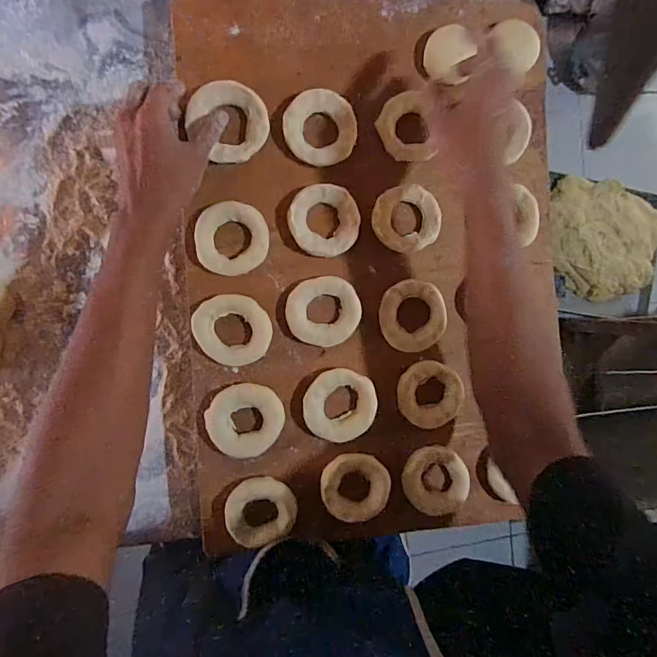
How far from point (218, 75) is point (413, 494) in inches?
19.77

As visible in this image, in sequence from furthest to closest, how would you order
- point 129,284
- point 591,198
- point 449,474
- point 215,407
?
1. point 591,198
2. point 449,474
3. point 215,407
4. point 129,284

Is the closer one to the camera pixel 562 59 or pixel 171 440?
pixel 171 440

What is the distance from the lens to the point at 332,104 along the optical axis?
0.44 metres

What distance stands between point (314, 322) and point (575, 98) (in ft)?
5.15

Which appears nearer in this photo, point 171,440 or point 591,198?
point 171,440

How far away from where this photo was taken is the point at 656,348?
1.18 metres

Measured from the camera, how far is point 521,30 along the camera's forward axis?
0.46 m

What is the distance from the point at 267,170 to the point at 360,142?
111 millimetres

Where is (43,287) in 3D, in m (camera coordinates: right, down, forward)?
(-0.310, -0.045, 0.461)

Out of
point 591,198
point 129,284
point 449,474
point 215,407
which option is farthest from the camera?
point 591,198

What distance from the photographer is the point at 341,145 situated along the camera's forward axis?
450mm

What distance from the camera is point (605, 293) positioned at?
4.825 ft

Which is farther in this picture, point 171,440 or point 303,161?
point 171,440

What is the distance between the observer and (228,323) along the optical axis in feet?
1.49

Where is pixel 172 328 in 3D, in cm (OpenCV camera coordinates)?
(-18.0, 0.0, 49.1)

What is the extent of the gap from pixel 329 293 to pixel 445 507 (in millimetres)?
272

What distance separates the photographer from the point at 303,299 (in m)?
0.46

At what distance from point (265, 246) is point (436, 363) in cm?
22.9

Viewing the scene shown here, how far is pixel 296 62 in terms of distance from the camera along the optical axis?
444 millimetres

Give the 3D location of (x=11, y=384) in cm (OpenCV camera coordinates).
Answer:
(-34.3, 6.0, 46.4)

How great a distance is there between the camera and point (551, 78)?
1515 mm

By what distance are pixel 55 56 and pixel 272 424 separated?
0.46m
